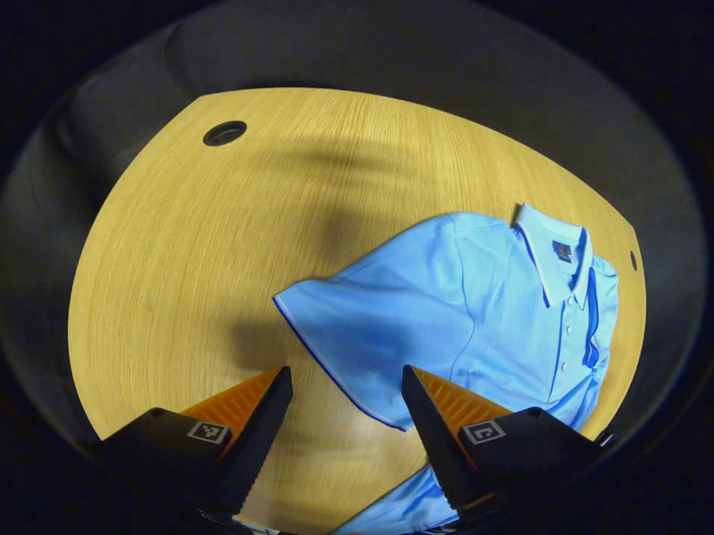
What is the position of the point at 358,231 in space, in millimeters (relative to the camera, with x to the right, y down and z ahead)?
(2, -33, 188)

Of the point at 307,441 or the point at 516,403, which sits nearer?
the point at 307,441

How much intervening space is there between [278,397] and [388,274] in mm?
124

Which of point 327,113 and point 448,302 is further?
point 327,113

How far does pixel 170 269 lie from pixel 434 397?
0.221 metres

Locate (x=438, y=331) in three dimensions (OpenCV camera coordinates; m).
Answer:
(0.062, 0.055, 0.168)

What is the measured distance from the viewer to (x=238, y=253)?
0.170 meters

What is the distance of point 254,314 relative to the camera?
0.160 meters

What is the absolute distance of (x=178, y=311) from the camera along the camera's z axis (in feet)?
0.491

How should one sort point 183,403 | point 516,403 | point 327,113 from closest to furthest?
1. point 183,403
2. point 516,403
3. point 327,113

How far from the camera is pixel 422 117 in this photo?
24.9cm

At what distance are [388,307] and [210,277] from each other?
5.51 inches

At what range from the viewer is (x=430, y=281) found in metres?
0.180

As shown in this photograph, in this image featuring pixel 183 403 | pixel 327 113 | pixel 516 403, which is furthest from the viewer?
pixel 327 113

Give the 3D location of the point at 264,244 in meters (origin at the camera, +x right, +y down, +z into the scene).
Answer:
(-0.072, -0.021, 0.175)

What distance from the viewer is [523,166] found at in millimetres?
250

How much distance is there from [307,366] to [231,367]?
0.193ft

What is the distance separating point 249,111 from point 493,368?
418mm

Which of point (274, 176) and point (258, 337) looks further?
point (274, 176)

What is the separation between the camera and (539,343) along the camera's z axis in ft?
0.578

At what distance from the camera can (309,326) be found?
0.160 meters

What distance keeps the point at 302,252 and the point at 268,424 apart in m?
0.136

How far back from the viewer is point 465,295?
0.176 meters
